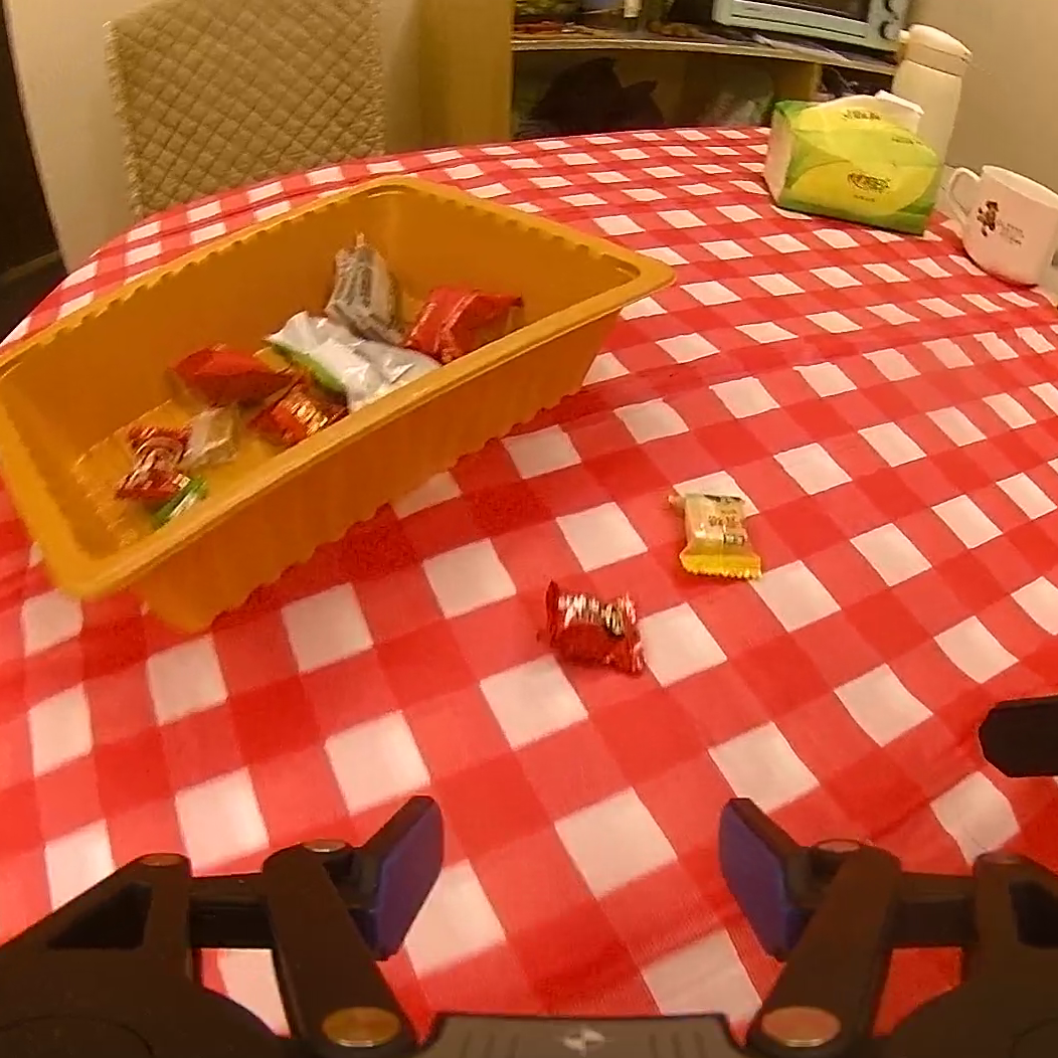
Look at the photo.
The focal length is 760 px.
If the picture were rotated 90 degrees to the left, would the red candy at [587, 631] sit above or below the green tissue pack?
below

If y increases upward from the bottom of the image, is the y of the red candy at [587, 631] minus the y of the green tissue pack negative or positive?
negative

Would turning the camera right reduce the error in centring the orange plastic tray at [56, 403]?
no

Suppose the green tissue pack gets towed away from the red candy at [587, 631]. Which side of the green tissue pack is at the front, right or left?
right

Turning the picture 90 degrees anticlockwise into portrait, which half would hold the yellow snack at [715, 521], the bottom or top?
top

